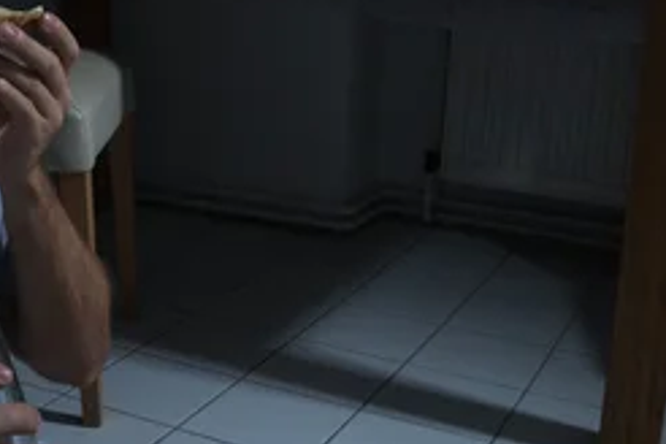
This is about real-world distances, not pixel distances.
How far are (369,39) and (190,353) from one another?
952 millimetres

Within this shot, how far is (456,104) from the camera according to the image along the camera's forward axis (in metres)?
2.49

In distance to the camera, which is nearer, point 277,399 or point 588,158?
point 277,399

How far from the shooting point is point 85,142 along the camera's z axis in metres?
1.54

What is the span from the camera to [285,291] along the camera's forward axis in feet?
7.21

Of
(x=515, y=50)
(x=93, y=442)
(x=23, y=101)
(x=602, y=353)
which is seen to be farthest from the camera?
(x=515, y=50)

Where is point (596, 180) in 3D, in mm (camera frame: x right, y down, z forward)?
(530, -89, 2409)

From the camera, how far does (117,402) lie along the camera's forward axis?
1701 millimetres

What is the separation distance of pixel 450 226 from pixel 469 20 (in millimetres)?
589

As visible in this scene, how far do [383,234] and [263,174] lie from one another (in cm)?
30

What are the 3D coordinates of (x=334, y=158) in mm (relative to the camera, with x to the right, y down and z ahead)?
(1, -142, 2535)

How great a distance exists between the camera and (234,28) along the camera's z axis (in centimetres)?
257

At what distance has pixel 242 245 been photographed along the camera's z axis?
96.7 inches

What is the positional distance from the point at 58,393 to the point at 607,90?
1.26m

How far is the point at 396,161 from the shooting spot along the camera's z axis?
2659mm

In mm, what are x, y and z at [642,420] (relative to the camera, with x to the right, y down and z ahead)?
(407, 263, 1604)

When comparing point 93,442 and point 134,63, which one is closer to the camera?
point 93,442

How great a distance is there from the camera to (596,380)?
6.19ft

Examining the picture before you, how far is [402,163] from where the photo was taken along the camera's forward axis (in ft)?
8.72

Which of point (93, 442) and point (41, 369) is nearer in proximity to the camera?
point (41, 369)

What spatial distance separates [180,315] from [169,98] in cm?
78

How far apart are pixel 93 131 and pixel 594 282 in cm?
116

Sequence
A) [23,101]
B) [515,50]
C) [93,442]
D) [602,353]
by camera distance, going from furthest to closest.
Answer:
[515,50]
[602,353]
[93,442]
[23,101]
